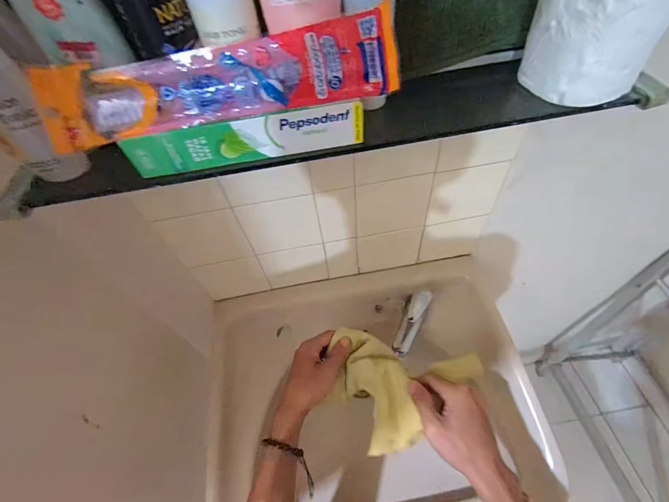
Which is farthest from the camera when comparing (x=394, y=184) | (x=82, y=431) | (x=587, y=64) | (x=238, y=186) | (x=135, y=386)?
(x=135, y=386)

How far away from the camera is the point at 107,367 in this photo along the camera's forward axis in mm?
563

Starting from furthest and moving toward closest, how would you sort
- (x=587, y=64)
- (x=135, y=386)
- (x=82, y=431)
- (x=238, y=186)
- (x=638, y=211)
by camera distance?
1. (x=638, y=211)
2. (x=135, y=386)
3. (x=82, y=431)
4. (x=238, y=186)
5. (x=587, y=64)

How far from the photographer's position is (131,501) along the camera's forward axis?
581 millimetres

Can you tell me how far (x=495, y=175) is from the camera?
459mm

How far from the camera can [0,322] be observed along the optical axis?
388mm

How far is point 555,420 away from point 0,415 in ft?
5.426

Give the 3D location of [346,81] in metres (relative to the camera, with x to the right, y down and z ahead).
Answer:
(0.008, -0.112, 0.211)

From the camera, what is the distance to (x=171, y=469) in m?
0.651

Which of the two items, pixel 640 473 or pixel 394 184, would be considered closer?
pixel 394 184

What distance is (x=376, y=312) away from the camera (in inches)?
24.29

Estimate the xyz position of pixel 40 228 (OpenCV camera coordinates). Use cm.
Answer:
(-38.6, -3.0, 42.0)

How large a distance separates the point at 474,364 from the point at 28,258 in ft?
1.995

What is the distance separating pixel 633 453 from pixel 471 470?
1420 millimetres

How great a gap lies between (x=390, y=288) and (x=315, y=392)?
25.8 centimetres

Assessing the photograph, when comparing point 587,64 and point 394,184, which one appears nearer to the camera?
point 587,64

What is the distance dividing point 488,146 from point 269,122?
31.7 cm

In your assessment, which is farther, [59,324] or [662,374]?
[662,374]

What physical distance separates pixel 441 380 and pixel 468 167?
0.282m

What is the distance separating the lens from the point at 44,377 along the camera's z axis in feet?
1.503

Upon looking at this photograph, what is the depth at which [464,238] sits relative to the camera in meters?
0.604

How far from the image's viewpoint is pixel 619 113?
110.9 centimetres

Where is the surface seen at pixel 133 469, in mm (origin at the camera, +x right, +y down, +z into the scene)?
(-370, 402, 591)
